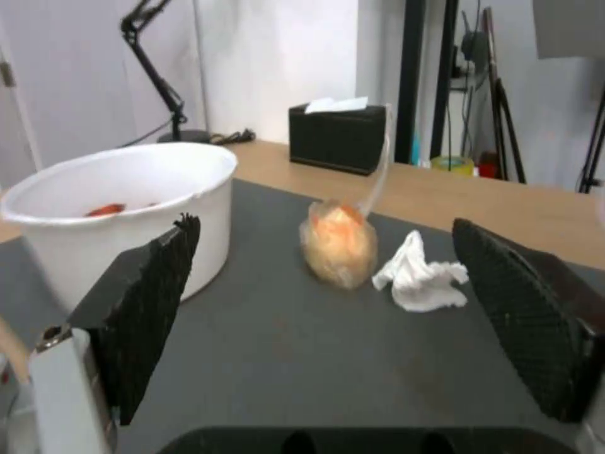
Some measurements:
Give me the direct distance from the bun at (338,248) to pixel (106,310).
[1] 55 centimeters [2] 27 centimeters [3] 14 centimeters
[2] 27 centimeters

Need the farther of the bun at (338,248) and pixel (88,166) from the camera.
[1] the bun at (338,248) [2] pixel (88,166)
[2] pixel (88,166)

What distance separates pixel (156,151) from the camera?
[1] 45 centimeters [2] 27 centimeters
[1] 45 centimeters

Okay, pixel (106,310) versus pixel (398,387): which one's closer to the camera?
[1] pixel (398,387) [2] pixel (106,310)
[2] pixel (106,310)

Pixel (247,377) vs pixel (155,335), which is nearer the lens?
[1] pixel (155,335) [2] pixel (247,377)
[1] pixel (155,335)

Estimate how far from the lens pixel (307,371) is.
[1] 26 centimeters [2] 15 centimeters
[1] 26 centimeters

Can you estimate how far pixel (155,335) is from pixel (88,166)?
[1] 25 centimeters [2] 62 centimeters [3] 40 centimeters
[3] 40 centimeters

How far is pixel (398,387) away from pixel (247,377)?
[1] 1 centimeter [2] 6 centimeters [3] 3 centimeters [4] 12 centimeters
[4] 12 centimeters

